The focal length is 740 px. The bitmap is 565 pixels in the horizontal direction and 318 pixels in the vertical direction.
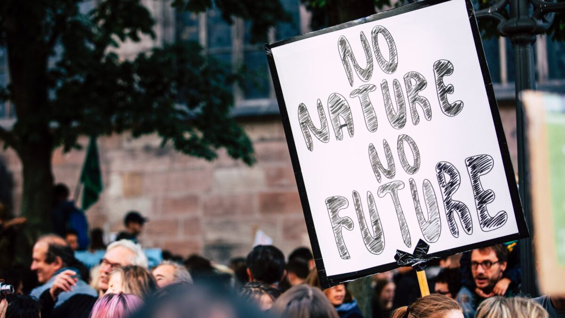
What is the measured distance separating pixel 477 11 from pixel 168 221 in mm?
8990

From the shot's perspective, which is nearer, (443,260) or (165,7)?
(443,260)

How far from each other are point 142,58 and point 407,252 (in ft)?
19.8

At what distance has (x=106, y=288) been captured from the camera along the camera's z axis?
4910 mm

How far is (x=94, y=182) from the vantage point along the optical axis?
33.7 ft

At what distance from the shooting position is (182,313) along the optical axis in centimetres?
124

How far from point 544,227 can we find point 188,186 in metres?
10.4

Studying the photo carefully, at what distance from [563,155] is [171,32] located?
11188 millimetres

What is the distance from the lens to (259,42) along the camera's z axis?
30.5ft

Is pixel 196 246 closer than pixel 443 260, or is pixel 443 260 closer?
pixel 443 260

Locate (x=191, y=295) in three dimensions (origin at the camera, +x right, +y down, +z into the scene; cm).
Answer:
(-16, 23, 126)

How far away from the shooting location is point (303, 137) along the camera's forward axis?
3543 mm

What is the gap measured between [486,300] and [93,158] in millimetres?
7746

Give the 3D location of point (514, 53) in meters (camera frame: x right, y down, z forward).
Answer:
(1.35, -0.61, 4.28)

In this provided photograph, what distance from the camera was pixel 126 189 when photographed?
12922 mm

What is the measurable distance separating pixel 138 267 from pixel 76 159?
30.6ft

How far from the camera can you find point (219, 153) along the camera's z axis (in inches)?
488

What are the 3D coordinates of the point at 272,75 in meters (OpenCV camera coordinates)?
(-0.05, -0.40, 3.54)

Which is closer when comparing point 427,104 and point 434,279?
point 427,104

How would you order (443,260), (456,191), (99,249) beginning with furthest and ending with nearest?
(99,249), (443,260), (456,191)

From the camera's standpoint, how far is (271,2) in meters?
8.94

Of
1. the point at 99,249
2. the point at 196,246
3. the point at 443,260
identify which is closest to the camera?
the point at 443,260

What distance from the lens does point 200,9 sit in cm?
717
